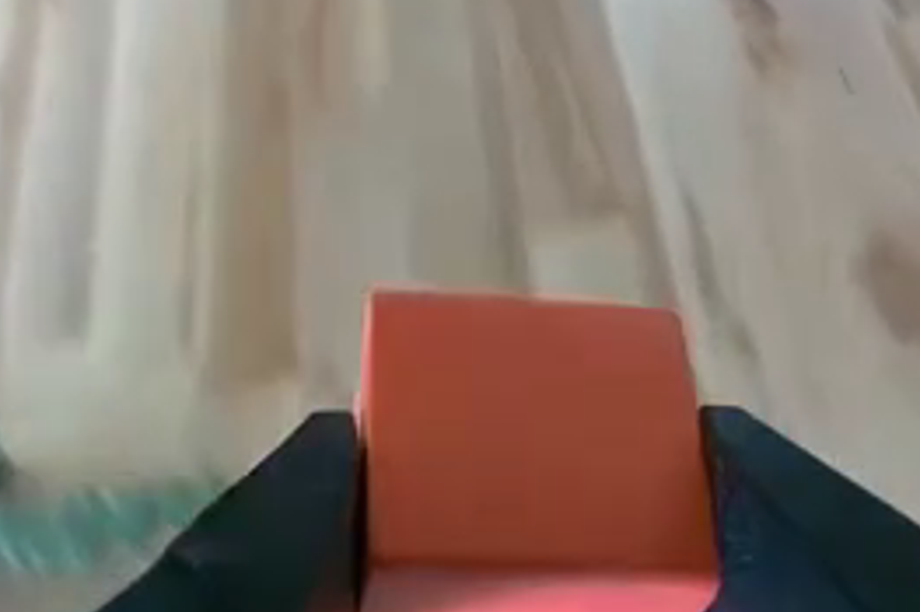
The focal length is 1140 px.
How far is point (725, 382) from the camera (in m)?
0.339
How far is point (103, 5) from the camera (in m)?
0.553
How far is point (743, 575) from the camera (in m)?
0.086
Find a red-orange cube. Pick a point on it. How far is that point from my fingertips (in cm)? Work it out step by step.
Where the fingertips would meet: at (528, 474), depth ~ 11.0 cm
Red-orange cube: at (529, 494), depth ~ 9.3 cm
Ahead = object depth - fingertip depth = 9.3 - 11.0 = -1.7 cm
Right of the fingertips ~ -0.1 cm
Down from the fingertips ~ -0.1 cm
Distance = sqrt(ahead**2 + right**2 + down**2) = sqrt((-1.7)**2 + (-0.1)**2 + (-0.1)**2) = 1.7 cm
